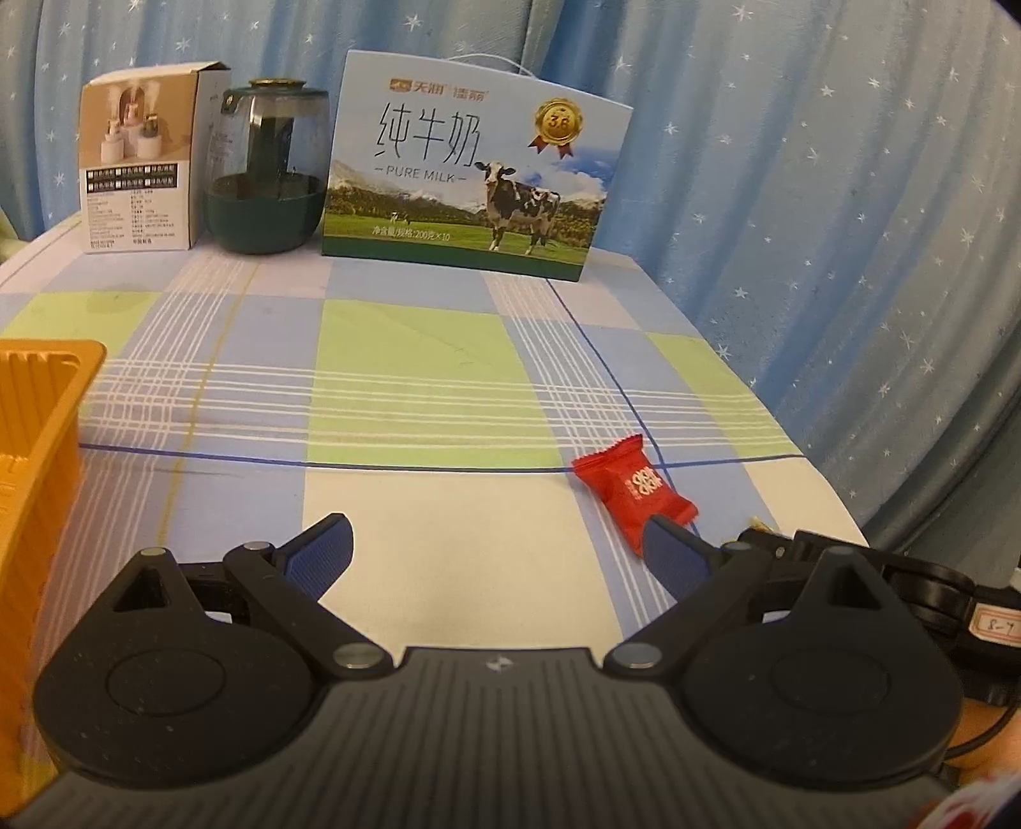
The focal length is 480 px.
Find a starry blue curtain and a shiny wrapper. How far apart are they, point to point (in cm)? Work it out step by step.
Starry blue curtain: at (829, 224), depth: about 58.9 cm
Shiny wrapper: at (633, 495), depth: about 24.8 cm
Difference in the image plane: about 56.7 cm
Depth difference = 58.9 - 24.8 = 34.1 cm
Distance = sqrt(difference in the image plane^2 + depth difference^2) = sqrt(56.7^2 + 34.1^2) = 66.2 cm
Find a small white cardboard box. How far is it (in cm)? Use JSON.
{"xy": [147, 165], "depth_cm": 31.4}
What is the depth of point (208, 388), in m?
0.256
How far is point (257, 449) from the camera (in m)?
0.235
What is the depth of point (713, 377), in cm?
41.6
